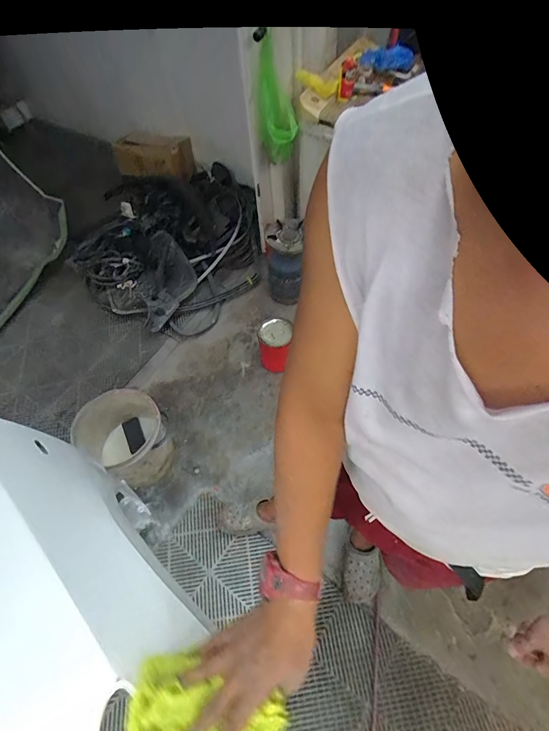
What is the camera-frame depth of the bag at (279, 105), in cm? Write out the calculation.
Opposite edges: (261, 38), (289, 157)
True span across the line of sight ≈ 47.0 cm
Span in the image = √((289 - 261)² + (157 - 38)²) = 122 px
Focal length ≈ 380 px
Distance = focal length × true span / span in the image = 380 × 47.0 / 122 = 146.4 cm
